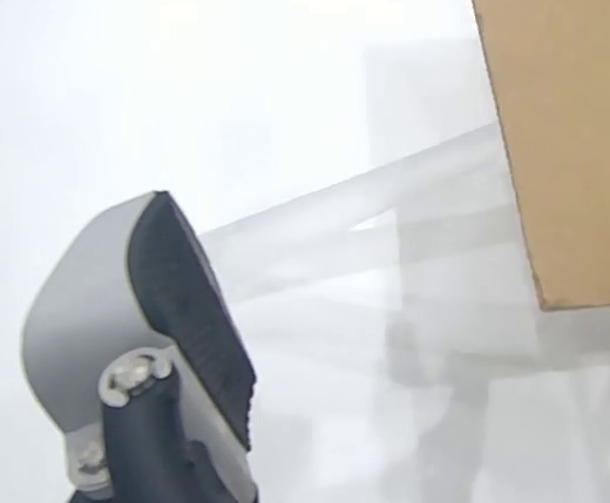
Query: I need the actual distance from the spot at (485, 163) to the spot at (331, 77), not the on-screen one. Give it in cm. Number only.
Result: 11.1
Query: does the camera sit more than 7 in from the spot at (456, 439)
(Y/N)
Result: Y.
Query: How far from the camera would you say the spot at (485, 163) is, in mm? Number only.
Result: 315
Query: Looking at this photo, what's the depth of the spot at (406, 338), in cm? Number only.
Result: 27.7
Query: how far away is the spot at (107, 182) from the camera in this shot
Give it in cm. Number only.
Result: 33.6
